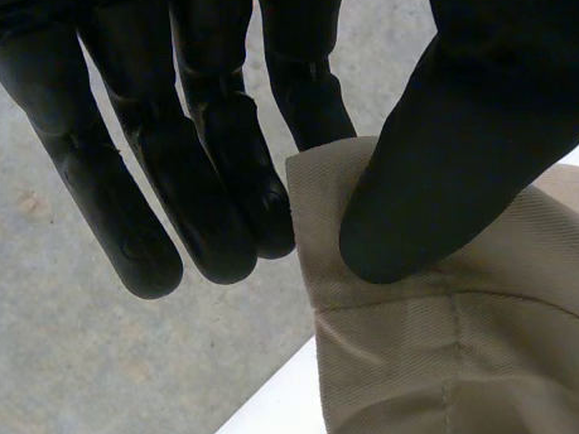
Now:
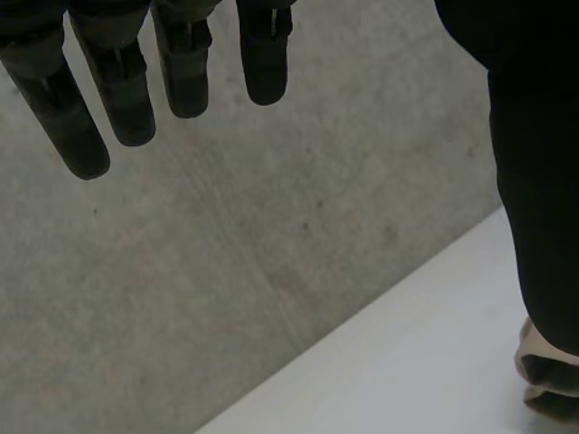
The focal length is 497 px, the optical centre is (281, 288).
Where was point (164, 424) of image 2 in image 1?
[238, 379]
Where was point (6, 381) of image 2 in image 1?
[97, 363]
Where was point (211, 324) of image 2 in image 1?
[264, 285]
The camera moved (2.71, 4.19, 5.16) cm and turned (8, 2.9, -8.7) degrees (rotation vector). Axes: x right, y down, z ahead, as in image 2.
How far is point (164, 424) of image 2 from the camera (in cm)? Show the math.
Match in image 1: (238, 379)
Lens distortion: small
With the camera's turn undone = (238, 379) rotated by (-8, -2.9, 8.7) degrees = (191, 444)
Parallax in x = 191 - 164 = 27 px
Pixels from centre = 191 - 281 = -90 px
Depth = (focal length * move right - pixels from centre * move ahead) / parallax = (497 * 2.71 - (-90) * 5.16) / 27 = (1346.87 - (-464.4)) / 27 = 1811.27 / 27 = 67.1 cm
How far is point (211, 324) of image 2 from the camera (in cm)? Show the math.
Match in image 1: (264, 285)
Lens distortion: small
With the camera's turn undone = (264, 285) rotated by (-8, -2.9, 8.7) degrees = (234, 350)
Parallax in y = 350 - 324 = 26 px
Pixels from centre = 350 - 288 = 62 px
Depth = (focal length * move down - pixels from centre * move ahead) / parallax = (497 * 4.19 - 62 * 5.16) / 26 = (2082.43 - 319.92) / 26 = 1762.51 / 26 = 67.8 cm
